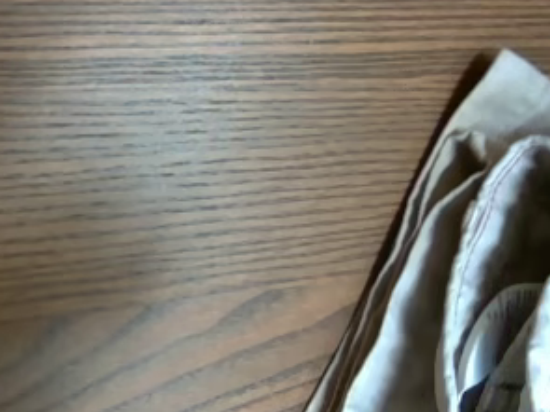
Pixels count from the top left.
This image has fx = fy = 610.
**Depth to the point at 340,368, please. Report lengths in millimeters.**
261

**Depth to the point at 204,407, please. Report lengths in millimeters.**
240

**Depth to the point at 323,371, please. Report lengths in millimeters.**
259

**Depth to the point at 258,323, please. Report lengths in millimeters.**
245

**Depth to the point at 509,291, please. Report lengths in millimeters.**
265

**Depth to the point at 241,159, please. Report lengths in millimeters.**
234

